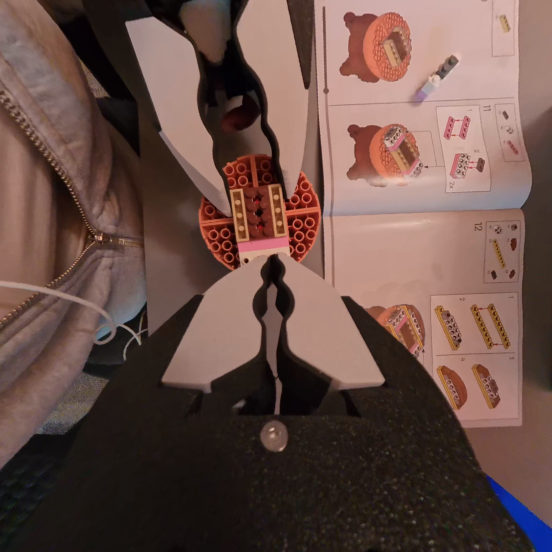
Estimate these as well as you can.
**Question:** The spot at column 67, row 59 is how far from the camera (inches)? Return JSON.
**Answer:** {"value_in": 5.5}

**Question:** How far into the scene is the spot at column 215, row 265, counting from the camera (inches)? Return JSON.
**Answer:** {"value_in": 8.2}

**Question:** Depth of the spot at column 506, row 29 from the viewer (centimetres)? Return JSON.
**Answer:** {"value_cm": 20.1}

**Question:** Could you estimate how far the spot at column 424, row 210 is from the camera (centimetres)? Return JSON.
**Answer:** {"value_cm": 20.6}

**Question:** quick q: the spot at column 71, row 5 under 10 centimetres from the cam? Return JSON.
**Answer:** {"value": false}

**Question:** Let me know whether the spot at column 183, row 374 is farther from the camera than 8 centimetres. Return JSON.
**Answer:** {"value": false}

